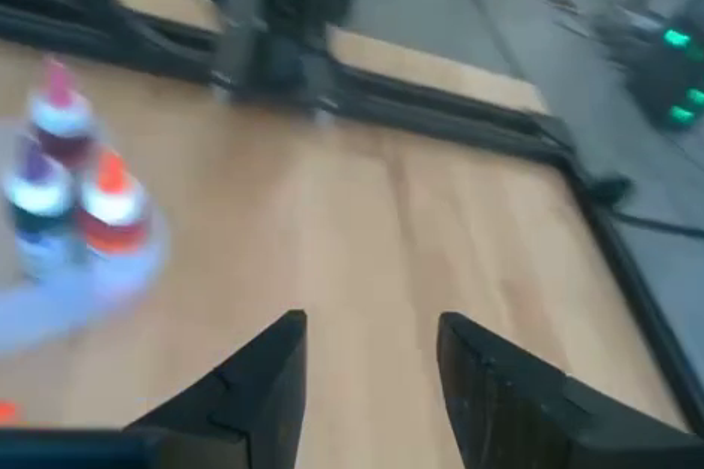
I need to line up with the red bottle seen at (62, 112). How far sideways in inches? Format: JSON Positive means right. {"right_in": -6.4}
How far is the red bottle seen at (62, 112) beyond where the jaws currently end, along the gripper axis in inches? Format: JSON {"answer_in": 7.7}
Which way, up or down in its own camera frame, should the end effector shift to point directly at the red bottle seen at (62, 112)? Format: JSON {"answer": "up"}
